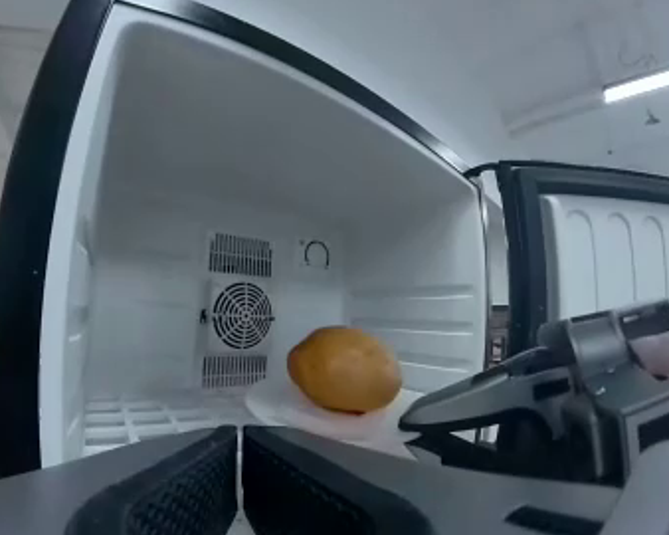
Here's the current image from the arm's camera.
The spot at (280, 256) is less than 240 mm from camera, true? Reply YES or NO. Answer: NO
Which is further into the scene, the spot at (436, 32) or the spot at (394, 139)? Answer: spot at (436, 32)
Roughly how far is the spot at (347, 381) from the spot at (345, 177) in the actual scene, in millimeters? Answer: 189
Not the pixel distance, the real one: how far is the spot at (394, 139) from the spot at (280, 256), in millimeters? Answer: 215
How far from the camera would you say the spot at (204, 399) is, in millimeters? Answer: 269
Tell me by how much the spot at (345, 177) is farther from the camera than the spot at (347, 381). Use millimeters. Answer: 74
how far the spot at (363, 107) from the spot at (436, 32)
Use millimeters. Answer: 2976
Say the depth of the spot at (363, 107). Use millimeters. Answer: 213
